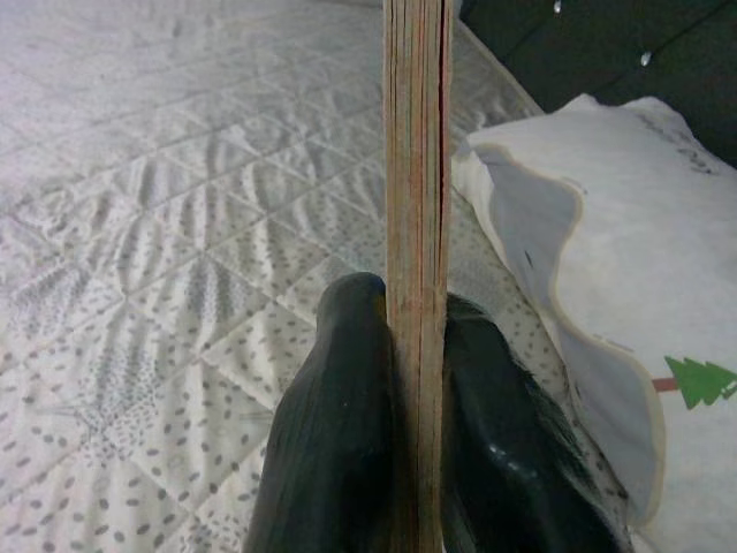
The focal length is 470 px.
[request] What's the z-distance of the spot at pixel <169, 331> from the camera?
(a) 44 centimetres
(b) 25 centimetres
[reply] a
[request] What's the z-distance of the spot at pixel <679, 19> from the camera?
(a) 224 centimetres
(b) 122 centimetres
(c) 411 centimetres
(d) 66 centimetres
[reply] d
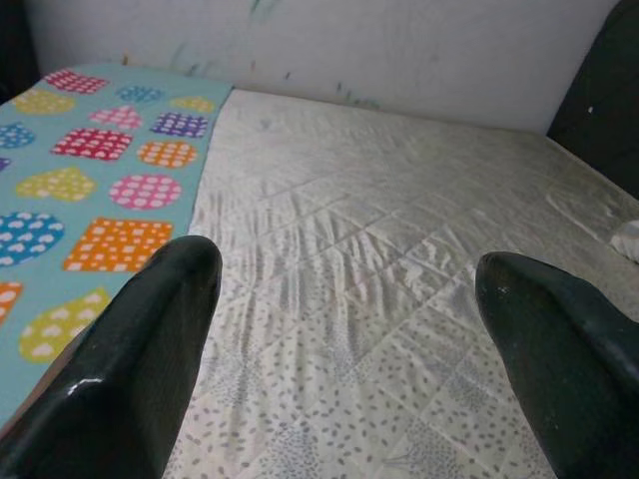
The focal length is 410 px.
[request] What's the z-distance of the spot at pixel <422, 189> from the camera?
(a) 168 centimetres
(b) 60 centimetres
(c) 280 centimetres
(d) 100 centimetres
[reply] d
[request] What's the z-distance of the spot at pixel <83, 110> from the camera?
(a) 71 centimetres
(b) 102 centimetres
[reply] b
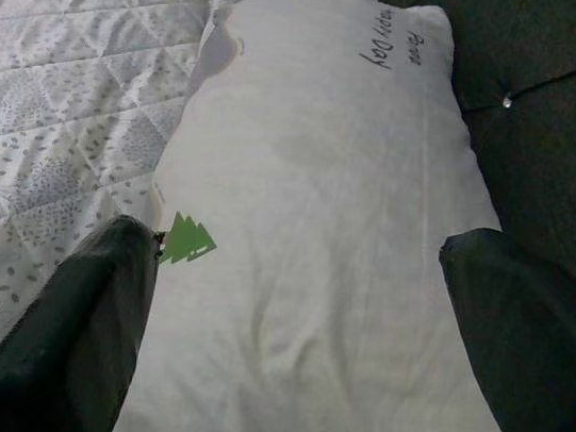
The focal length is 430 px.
[request] What's the z-distance of the spot at pixel <226, 114> from the camera?
(a) 37 centimetres
(b) 52 centimetres
(c) 73 centimetres
[reply] a
[request] What's the z-distance of the spot at pixel <395, 409> from the camera?
(a) 12 centimetres
(b) 26 centimetres
(c) 55 centimetres
[reply] b
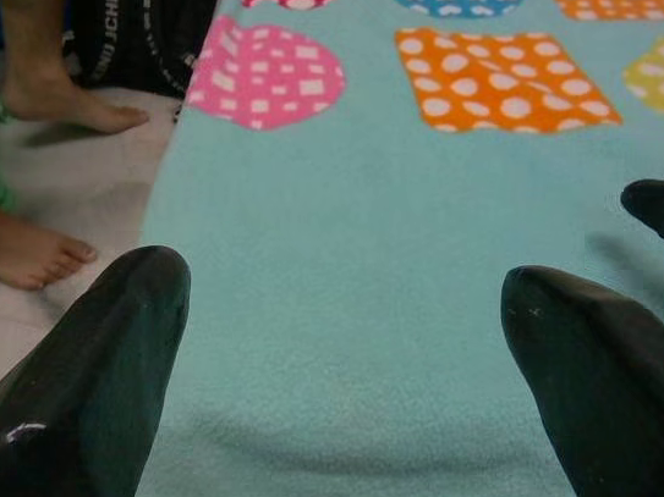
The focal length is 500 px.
[request] What's the z-distance of the spot at pixel <86, 75> from the camera?
(a) 64 centimetres
(b) 25 centimetres
(c) 40 centimetres
(d) 102 centimetres
[reply] d
[request] What's the z-distance of the spot at pixel <258, 22> from the camera?
(a) 42 centimetres
(b) 200 centimetres
(c) 92 centimetres
[reply] a
